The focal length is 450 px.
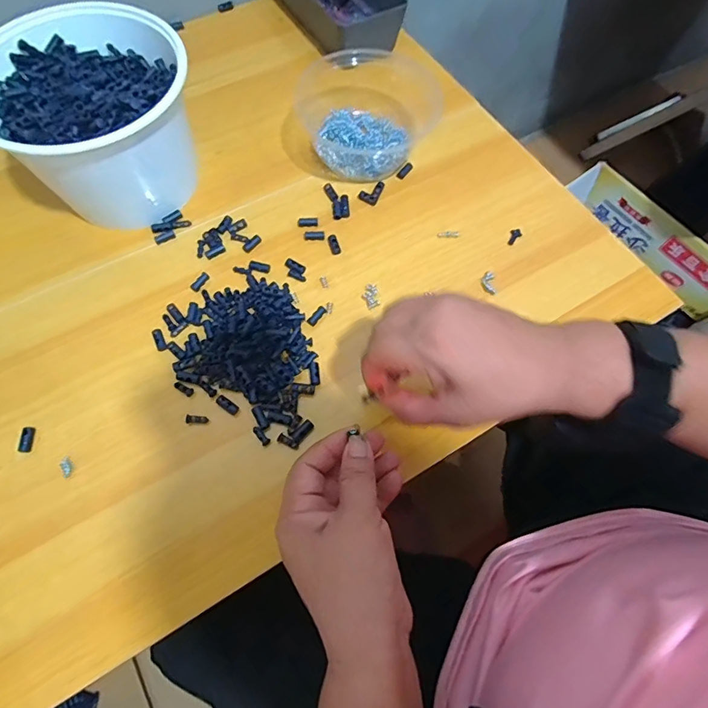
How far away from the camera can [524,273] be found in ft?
1.350

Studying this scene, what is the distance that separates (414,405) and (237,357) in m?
0.155

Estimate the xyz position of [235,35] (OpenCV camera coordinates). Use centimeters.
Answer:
(-14.4, -38.8, 55.1)

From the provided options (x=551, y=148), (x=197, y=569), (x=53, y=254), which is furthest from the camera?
(x=551, y=148)

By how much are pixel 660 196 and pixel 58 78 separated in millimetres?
980

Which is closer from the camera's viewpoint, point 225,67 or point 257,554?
point 257,554

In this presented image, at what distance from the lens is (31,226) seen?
16.84 inches

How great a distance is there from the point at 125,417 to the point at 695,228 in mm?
992

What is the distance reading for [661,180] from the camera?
2.819 ft

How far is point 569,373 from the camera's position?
9.80 inches

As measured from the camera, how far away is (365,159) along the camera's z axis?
17.72 inches

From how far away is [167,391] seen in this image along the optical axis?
360mm

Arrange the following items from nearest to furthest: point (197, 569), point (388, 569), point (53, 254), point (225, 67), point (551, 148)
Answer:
point (388, 569)
point (197, 569)
point (53, 254)
point (225, 67)
point (551, 148)

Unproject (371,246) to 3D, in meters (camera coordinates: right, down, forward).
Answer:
(0.017, -0.100, 0.422)

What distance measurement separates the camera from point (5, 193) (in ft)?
1.435

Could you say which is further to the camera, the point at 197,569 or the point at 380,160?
the point at 380,160

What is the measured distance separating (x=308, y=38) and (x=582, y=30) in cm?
103.2

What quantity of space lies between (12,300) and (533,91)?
1065 mm

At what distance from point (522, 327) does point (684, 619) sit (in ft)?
0.536

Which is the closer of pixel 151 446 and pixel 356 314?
pixel 151 446

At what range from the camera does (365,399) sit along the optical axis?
12.21 inches

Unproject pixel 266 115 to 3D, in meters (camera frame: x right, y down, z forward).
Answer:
(-0.101, -0.275, 0.522)

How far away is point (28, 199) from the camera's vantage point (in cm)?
43.6
